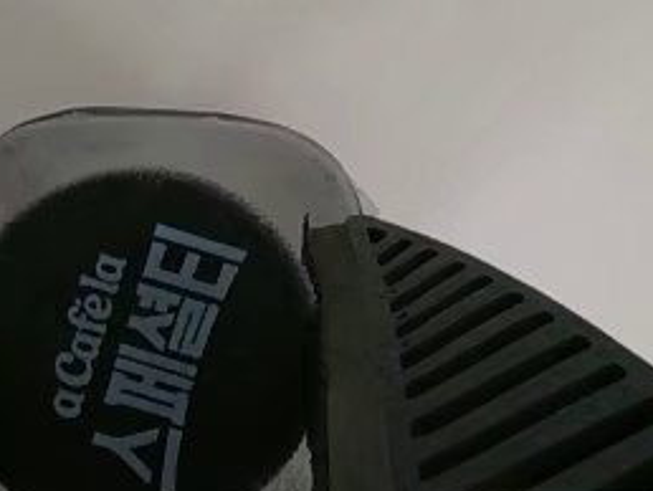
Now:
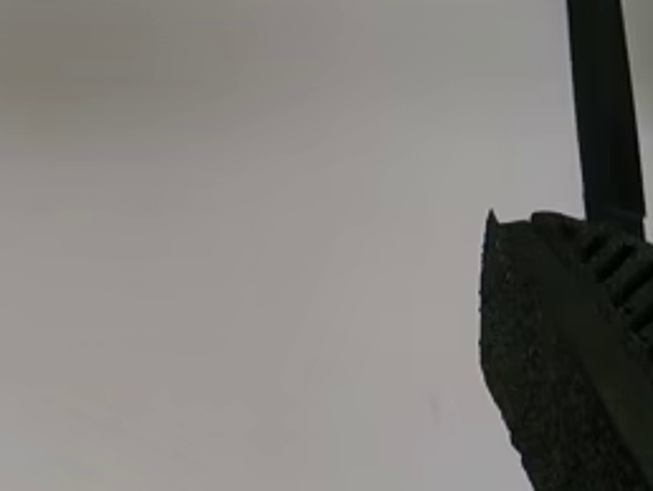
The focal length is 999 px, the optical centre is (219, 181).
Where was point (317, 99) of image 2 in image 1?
out of view
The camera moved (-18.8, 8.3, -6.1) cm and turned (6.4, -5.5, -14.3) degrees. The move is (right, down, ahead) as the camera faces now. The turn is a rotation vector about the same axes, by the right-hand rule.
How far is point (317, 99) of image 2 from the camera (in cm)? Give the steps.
Match in image 1: out of view, so can't triangulate
Estimated depth ≈ 32.6 cm
